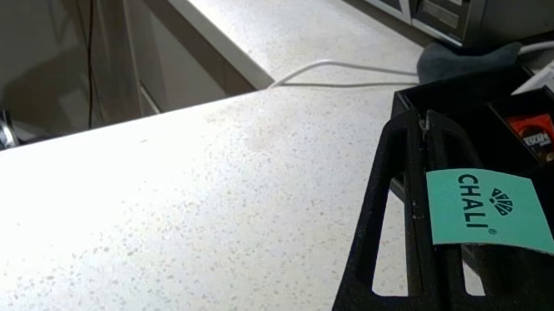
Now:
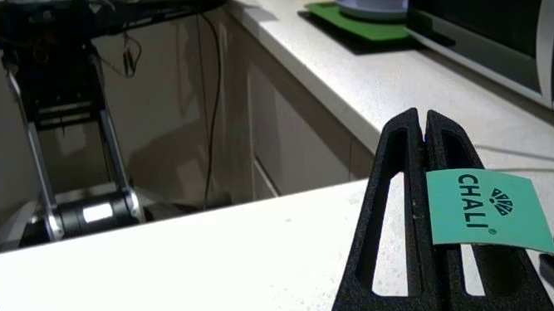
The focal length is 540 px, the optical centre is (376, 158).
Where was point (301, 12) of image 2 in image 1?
out of view
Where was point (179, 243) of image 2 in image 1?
[30, 168]
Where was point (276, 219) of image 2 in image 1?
[132, 141]
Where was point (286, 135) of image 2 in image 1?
[166, 60]
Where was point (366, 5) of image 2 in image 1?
out of view
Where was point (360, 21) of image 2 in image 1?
out of view
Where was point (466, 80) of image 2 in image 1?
out of view
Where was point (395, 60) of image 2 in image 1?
out of view
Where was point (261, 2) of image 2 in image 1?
out of view
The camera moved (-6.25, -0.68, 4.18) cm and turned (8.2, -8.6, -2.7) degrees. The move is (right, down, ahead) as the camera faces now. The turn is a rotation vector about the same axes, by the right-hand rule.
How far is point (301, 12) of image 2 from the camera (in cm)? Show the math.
Match in image 1: out of view, so can't triangulate
Depth by eye ≈ 113.5 cm
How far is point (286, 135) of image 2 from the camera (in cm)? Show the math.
Match in image 1: (166, 60)
Lens distortion: small
Without the rotation = (166, 60) rotated by (-8.2, 8.6, 2.7) degrees = (260, 134)
Disparity in x = 260 − 286 = -26 px
Pixels from centre = 260 − 376 = -116 px
Depth = (focal length × move right − pixels from centre × move ahead) ÷ disparity = (540 × (-6.25) − (-116) × 4.18) ÷ (-26) = (-3375 − (-484.88)) ÷ (-26) = -2890.12 ÷ (-26) = 111.2 cm
